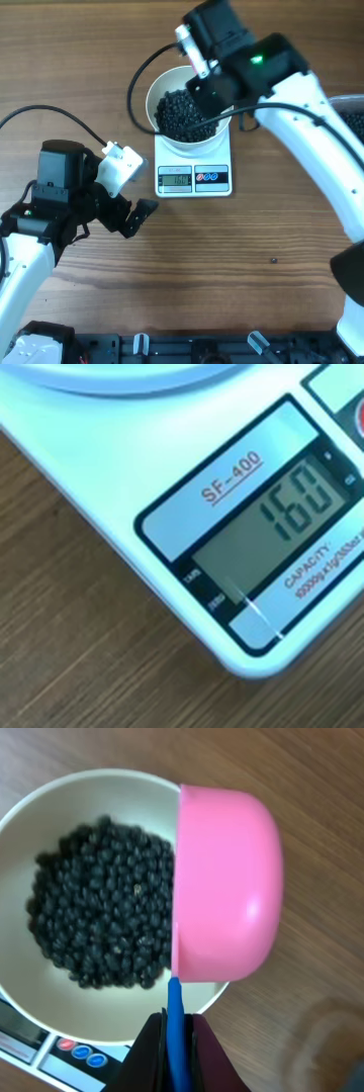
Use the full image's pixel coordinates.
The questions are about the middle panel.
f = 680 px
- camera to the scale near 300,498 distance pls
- 21 centimeters
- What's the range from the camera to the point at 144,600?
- 22 centimeters
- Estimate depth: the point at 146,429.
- 21 centimeters
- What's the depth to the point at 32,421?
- 22 centimeters
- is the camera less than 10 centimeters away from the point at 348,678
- No
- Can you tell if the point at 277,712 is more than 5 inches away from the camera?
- Yes
